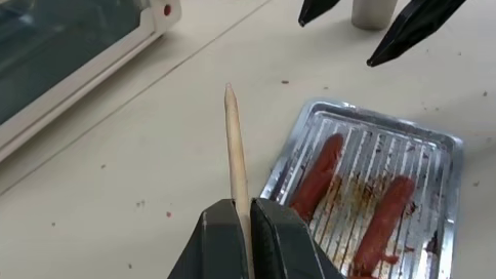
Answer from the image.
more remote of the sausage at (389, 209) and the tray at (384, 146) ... tray
